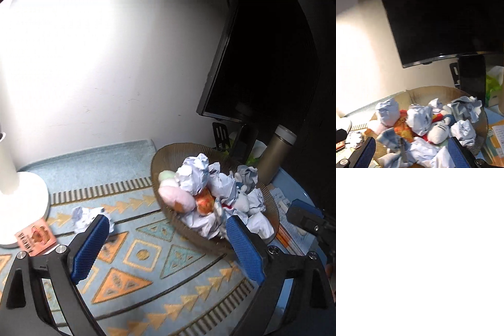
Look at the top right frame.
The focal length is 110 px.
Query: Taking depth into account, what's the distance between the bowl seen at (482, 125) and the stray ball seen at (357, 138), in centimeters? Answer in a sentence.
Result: In the real scene, the bowl seen at (482, 125) and the stray ball seen at (357, 138) are separated by 32.3 cm, point to point.
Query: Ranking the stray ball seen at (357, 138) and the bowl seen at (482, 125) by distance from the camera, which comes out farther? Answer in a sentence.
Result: Of the stray ball seen at (357, 138) and the bowl seen at (482, 125), the one farther from the camera is the stray ball.
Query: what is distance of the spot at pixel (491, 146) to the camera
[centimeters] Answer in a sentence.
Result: The distance between the lens and the spot at pixel (491, 146) is 17.6 cm.
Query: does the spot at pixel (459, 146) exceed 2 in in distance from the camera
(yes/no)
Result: yes
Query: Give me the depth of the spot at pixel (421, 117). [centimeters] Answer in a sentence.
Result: Seen from the camera, the spot at pixel (421, 117) lies at a depth of 20.8 cm.
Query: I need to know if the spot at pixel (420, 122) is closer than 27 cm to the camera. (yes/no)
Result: yes
